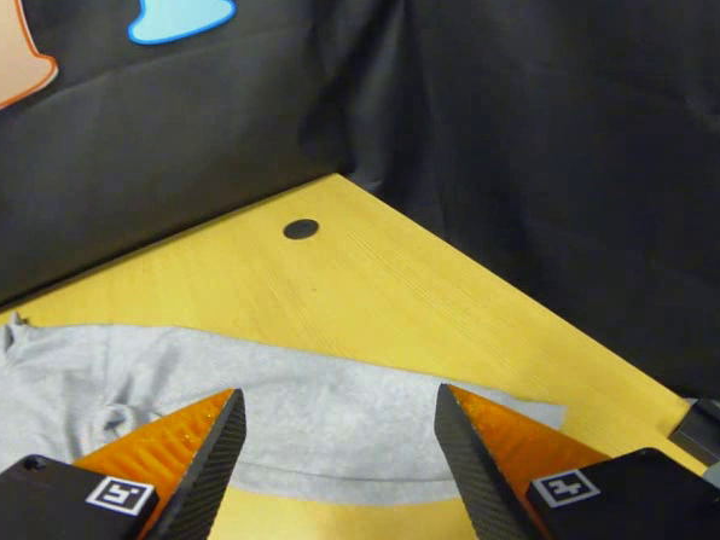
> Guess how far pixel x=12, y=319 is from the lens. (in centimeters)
41.7 cm
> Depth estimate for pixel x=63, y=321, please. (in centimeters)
43.3 cm
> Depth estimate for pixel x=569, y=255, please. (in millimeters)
713 mm
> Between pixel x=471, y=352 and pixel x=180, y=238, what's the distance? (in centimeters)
47.8 cm
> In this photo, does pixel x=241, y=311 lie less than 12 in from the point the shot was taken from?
No
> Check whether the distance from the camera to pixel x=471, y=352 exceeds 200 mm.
Yes
